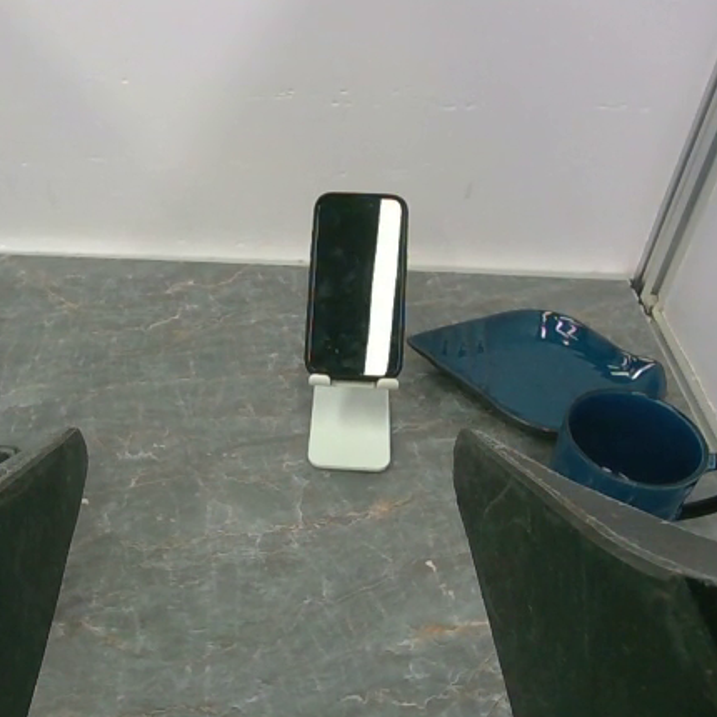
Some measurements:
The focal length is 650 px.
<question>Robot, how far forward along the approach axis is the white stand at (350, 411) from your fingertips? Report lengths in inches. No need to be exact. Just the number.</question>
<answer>10</answer>
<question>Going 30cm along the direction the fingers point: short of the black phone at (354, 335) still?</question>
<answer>No.</answer>
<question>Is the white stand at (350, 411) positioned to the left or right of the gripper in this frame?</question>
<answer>right</answer>
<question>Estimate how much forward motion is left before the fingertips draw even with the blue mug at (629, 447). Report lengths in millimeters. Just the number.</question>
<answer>174</answer>
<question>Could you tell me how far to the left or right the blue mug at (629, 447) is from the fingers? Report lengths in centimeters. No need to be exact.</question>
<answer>right 26</answer>
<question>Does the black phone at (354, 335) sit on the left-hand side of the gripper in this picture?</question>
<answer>No.</answer>
